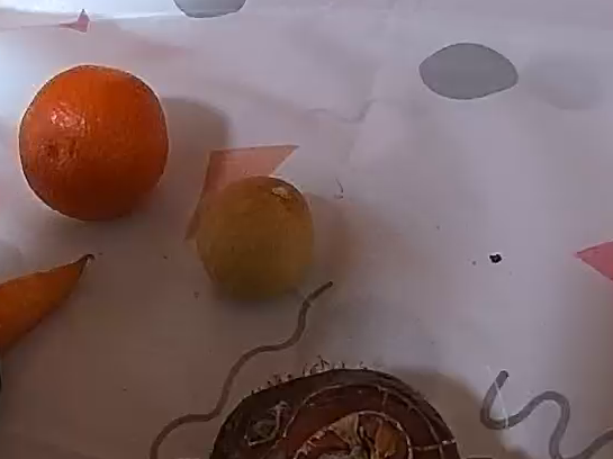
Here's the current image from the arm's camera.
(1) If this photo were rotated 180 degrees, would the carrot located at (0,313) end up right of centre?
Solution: yes
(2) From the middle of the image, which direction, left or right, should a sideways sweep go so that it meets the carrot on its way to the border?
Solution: left
